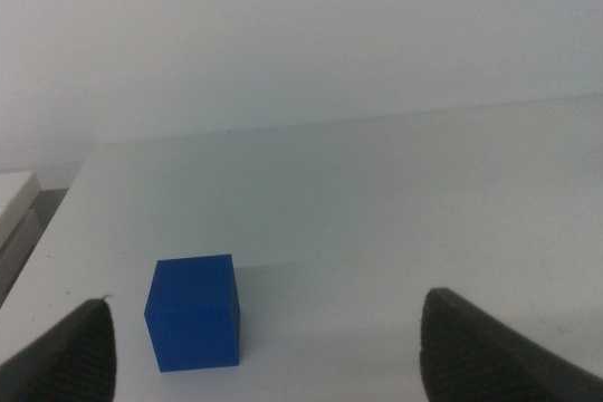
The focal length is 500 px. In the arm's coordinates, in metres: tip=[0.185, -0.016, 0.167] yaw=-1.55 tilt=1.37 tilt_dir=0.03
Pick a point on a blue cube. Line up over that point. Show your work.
Blue cube: at (192, 310)
Where the gripper would land: below the picture
Error right in the picture ≈ -0.043 m
Error up in the picture ≈ 0.125 m
Picture right, in the arm's axes = (cos(yaw), sin(yaw)) = (cos(-1.55), sin(-1.55)) = (0.021, -1.000)
Picture up, in the arm's axes = (-sin(yaw), cos(yaw)) = (1.000, 0.021)
Move = error right × picture right + error up × picture up = -0.043 × (0.021, -1.000) + 0.125 × (1.000, 0.021) = (0.124, 0.046) m
Target = tip + move = (0.185, -0.016) + (0.124, 0.046) = (0.309, 0.030) m
Distance to move = √(0.124² + 0.046²) = 0.132 m
Lined up to begin with (within 0.02 m)? 0.132 ≥ 0.02, so no
